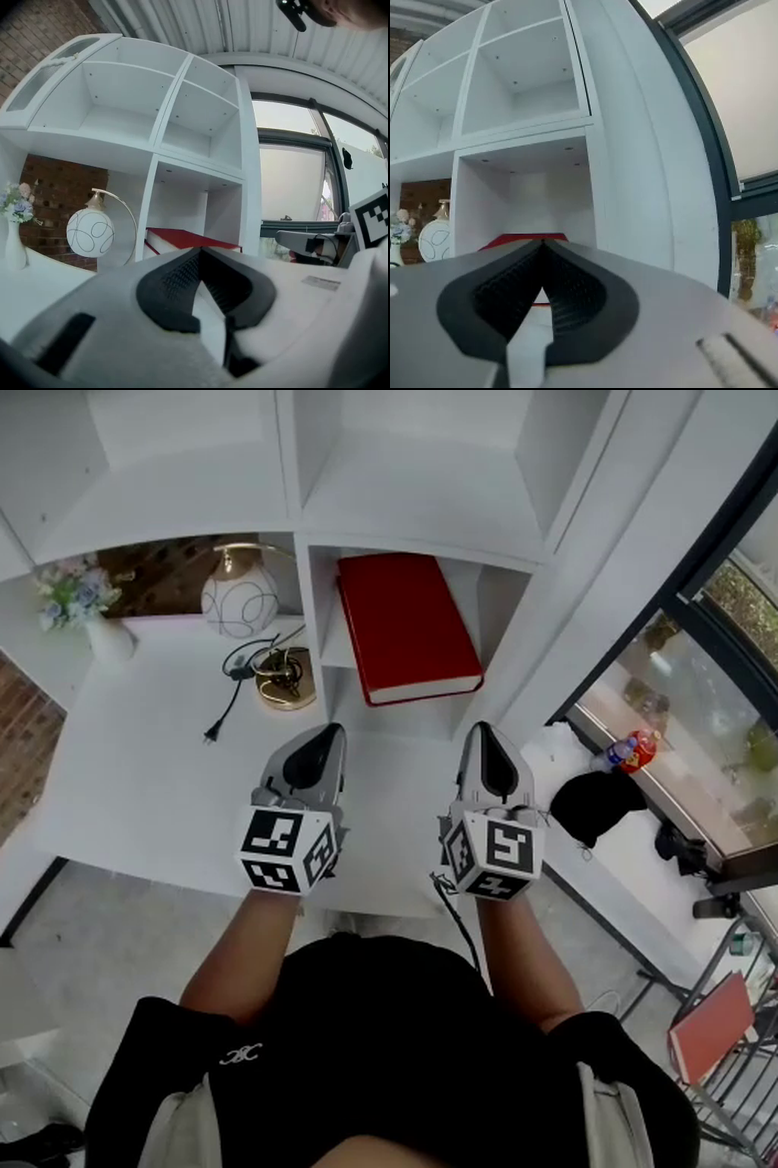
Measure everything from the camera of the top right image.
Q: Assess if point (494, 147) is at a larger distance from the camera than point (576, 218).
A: no
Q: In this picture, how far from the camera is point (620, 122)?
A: around 0.456 m
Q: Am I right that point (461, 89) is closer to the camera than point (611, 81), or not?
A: yes
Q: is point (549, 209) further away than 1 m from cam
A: no
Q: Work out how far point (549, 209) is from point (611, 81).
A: around 0.455 m
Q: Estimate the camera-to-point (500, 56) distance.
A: around 0.348 m
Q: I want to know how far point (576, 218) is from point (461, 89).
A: around 0.482 m
